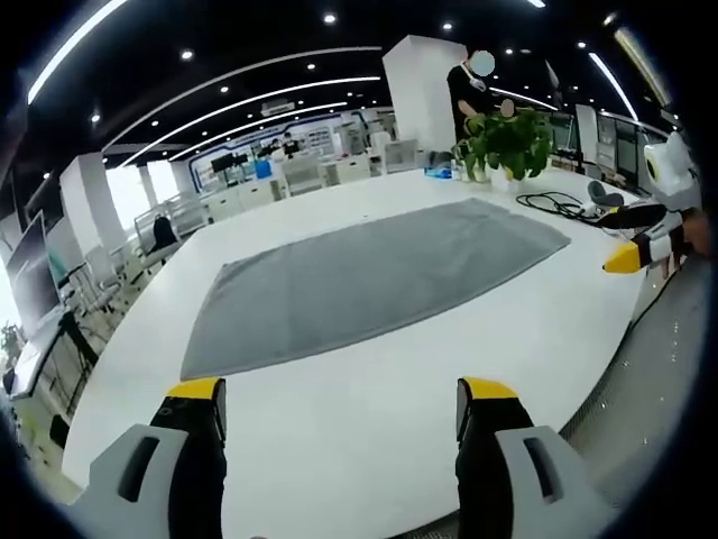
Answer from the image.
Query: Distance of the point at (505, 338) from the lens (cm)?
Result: 21.0 cm from the camera.
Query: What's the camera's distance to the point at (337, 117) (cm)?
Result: Its depth is about 578.0 cm.
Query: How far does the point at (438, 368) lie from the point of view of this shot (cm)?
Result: Somewhere near 20.3 cm.
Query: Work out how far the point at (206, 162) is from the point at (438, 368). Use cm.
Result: It comes to 738.5 cm.
